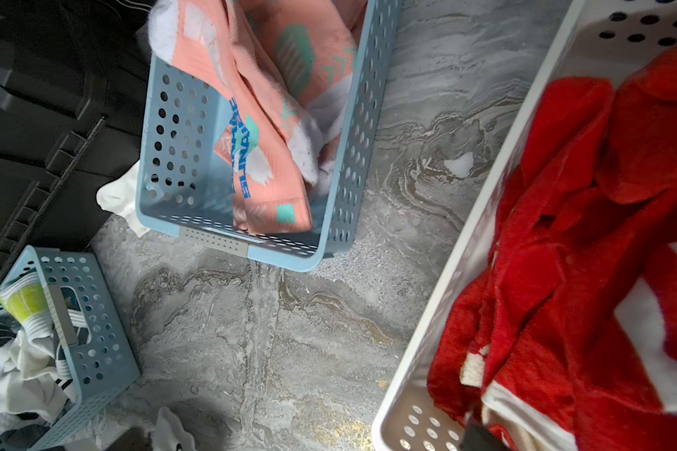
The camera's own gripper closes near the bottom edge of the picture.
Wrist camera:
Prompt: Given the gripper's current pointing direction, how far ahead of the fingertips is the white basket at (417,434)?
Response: Roughly 9.2 centimetres ahead of the tips.

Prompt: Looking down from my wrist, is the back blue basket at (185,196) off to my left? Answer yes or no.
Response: yes

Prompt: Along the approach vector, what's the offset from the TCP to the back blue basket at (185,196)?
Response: Approx. 28.6 centimetres.

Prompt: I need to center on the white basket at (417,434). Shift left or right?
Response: Right, that's it.

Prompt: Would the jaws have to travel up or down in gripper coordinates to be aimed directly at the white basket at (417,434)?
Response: Move down.

